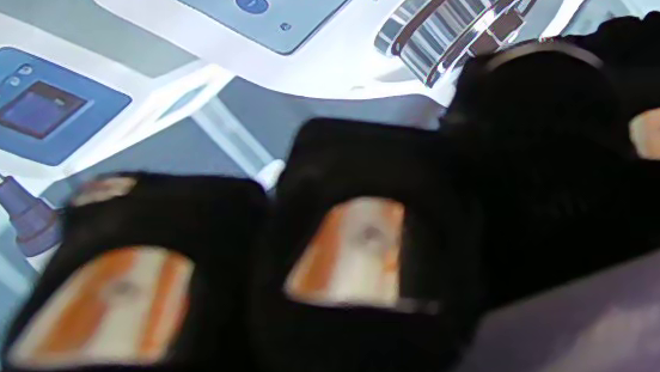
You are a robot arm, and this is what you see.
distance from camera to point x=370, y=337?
64 mm

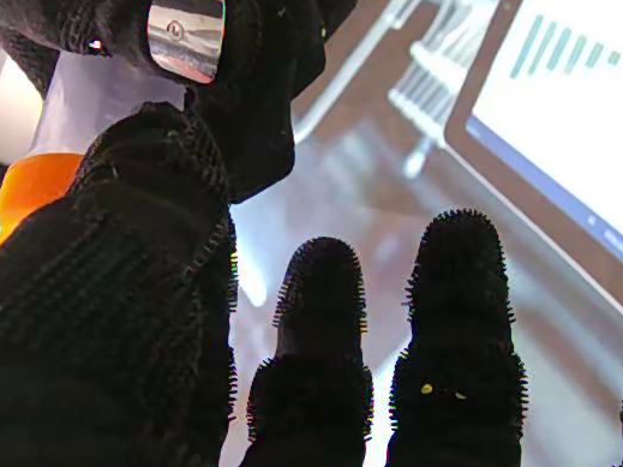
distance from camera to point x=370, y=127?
991 mm

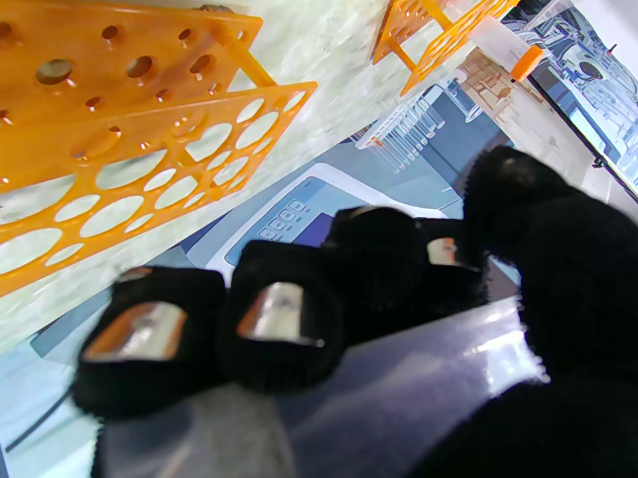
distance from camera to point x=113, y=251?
348 mm

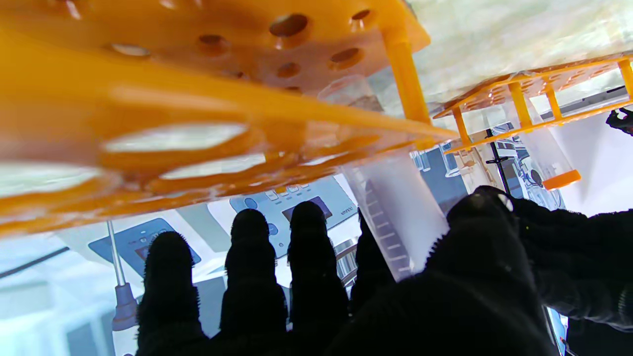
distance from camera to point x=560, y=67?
272 mm

